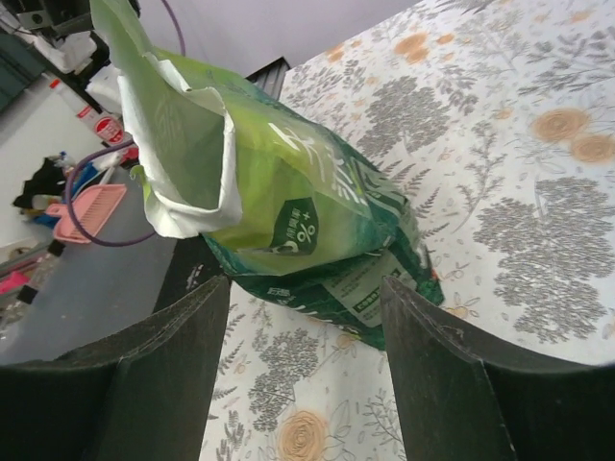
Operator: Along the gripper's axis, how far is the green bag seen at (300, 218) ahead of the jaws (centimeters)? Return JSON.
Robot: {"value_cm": 2.3}
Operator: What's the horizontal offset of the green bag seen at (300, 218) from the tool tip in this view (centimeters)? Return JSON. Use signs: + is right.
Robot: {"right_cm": -0.2}
